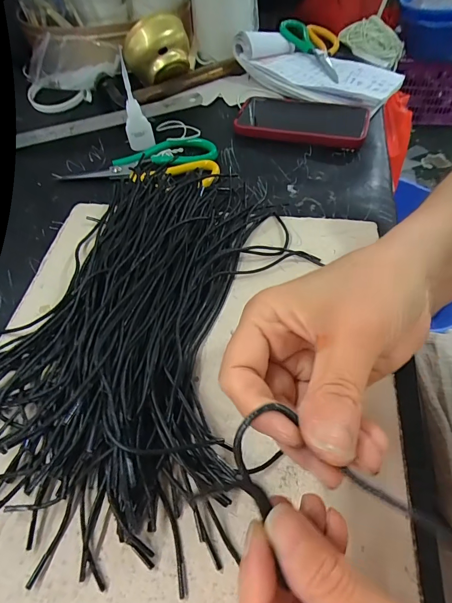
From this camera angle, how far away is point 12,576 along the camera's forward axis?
0.194m

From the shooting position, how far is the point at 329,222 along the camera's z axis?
0.335 m

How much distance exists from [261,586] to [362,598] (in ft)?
0.107

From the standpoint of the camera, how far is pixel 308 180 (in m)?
0.411

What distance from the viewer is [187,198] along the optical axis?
337mm

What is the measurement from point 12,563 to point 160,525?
8.3 cm

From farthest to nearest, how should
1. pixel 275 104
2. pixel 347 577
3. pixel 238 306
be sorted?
pixel 275 104 > pixel 238 306 > pixel 347 577

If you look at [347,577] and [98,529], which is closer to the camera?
[347,577]

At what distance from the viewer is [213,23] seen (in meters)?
0.591

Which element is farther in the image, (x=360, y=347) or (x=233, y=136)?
(x=233, y=136)

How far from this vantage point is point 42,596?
187 millimetres

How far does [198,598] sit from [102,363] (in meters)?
0.139

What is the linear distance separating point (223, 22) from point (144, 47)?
0.179m

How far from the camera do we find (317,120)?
1.722 feet

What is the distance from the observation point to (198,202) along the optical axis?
33.7 centimetres

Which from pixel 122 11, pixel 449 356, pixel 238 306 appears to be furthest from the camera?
pixel 122 11

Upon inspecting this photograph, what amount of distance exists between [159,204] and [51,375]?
0.172m

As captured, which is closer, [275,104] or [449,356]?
[449,356]

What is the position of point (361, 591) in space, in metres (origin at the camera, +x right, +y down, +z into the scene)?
(0.044, 0.095, 0.117)

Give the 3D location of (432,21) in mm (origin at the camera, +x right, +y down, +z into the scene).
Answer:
(853, -1154, 1469)

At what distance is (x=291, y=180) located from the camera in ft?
1.361

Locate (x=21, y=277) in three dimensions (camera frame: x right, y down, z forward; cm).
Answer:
(-20.1, -2.4, 35.0)

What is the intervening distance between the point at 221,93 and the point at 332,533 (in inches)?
21.80
